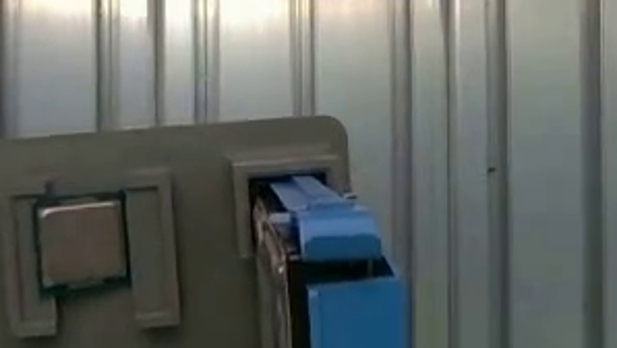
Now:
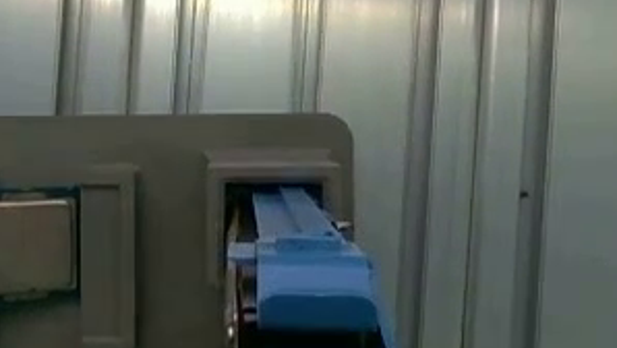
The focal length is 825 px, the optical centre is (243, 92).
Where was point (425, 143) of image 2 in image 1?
[406, 133]
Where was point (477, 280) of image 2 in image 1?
[457, 243]
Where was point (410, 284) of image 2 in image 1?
[403, 250]
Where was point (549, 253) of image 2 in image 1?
[515, 216]
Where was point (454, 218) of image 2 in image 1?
[434, 193]
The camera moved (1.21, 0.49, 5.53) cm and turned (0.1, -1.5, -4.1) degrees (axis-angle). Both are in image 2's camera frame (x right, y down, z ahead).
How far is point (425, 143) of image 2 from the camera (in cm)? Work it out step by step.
Match in image 1: (406, 133)
Lens distortion: small
Without the rotation = (406, 133) rotated by (-0.1, 1.5, 4.1) degrees = (425, 147)
Parallax in y = 147 - 143 = 4 px, too small to triangulate
Depth ≈ 28.1 cm
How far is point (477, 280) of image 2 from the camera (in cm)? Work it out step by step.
Match in image 1: (457, 243)
Lens distortion: small
Without the rotation = (457, 243) rotated by (-0.1, 1.5, 4.1) degrees = (469, 261)
Parallax in y = 261 - 280 = -19 px
Pixels from centre = 261 - 92 = 169 px
Depth = (focal length × move down - pixels from centre × move ahead) / parallax = (825 × 0.49 - 169 × 5.53) / (-19) = (404.25 - 934.57) / (-19) = -530.32 / (-19) = 27.9 cm
